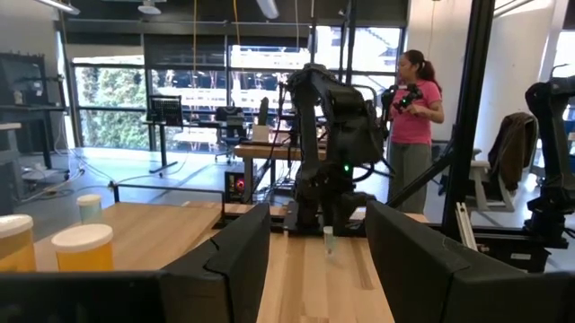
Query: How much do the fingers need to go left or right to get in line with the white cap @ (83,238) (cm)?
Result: 19.4 cm to the left
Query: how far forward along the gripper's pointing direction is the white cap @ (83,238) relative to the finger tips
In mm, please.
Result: 120 mm
